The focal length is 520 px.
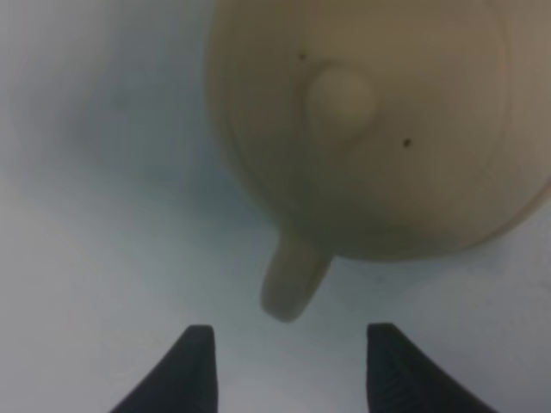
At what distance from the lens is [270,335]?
0.205 meters

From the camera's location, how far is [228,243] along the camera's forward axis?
0.653ft

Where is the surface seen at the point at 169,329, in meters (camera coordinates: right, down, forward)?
(-0.044, 0.053, 0.222)

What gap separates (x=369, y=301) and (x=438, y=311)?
0.023 meters

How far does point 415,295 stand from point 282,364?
6.1cm

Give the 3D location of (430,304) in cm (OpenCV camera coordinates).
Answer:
(5.3, 3.4, 18.0)

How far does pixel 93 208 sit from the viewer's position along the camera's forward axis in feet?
0.709

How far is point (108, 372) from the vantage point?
24.1cm

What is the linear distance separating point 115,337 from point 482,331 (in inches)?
5.96

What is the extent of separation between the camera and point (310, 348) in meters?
0.201

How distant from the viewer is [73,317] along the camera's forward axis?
0.784ft

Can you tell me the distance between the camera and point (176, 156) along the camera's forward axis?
195 mm

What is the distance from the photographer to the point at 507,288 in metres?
0.170

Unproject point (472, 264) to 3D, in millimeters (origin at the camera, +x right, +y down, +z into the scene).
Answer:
(64, 20, 171)

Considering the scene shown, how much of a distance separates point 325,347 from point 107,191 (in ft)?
0.346

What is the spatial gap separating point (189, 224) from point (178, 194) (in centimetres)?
1.2

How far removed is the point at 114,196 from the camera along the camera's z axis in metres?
0.211

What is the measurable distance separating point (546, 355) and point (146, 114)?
0.161 meters
